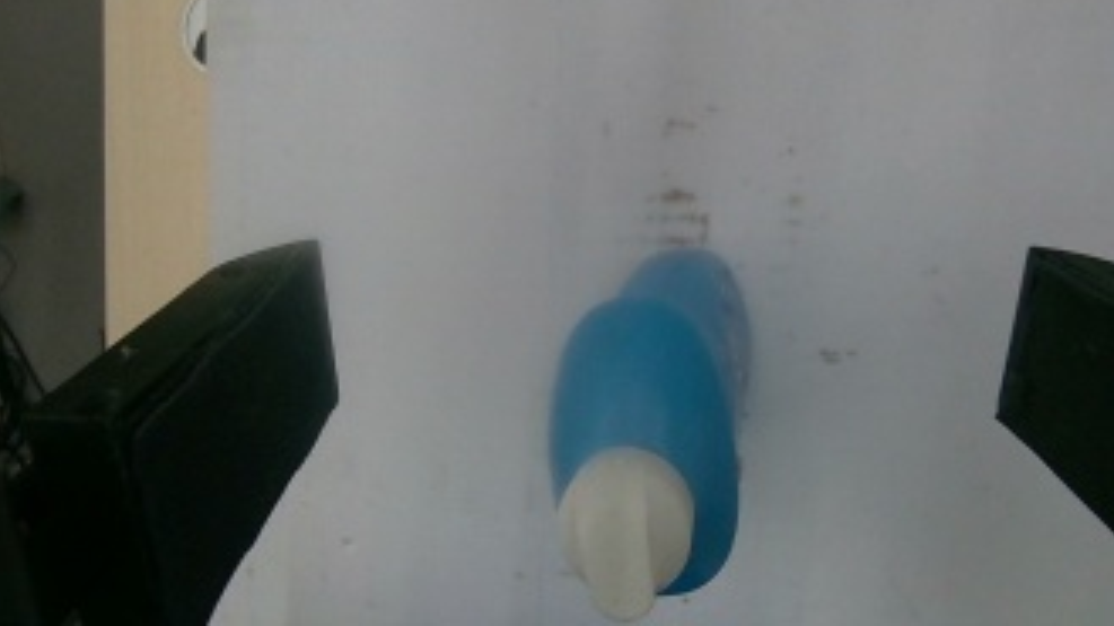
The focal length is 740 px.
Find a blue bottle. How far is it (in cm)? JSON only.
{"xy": [655, 350], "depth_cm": 20.2}
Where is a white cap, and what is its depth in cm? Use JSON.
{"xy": [628, 505], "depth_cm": 16.9}
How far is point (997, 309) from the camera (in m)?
0.324
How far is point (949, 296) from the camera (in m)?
0.328
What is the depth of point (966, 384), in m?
0.330
